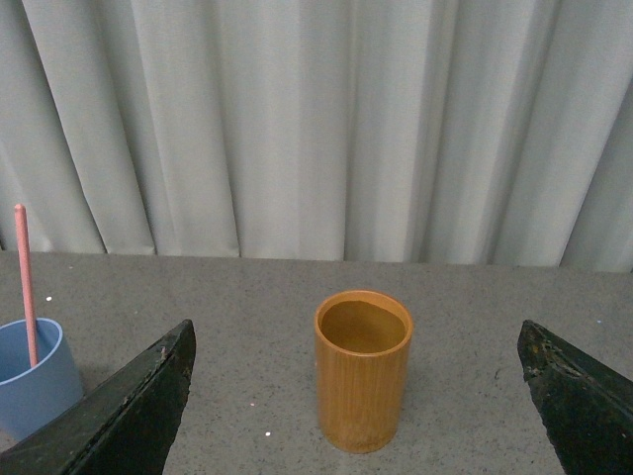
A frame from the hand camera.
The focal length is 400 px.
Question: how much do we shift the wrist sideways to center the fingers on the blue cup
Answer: The left/right gap between the gripper fingers and the blue cup measures 9.8 inches left.

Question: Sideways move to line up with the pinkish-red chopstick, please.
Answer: The left/right gap between the gripper fingers and the pinkish-red chopstick measures 11.1 inches left.

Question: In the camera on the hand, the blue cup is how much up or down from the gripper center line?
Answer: In the end effector frame, the vertical misalignment between the approach axis and the blue cup is 8.2 inches down.

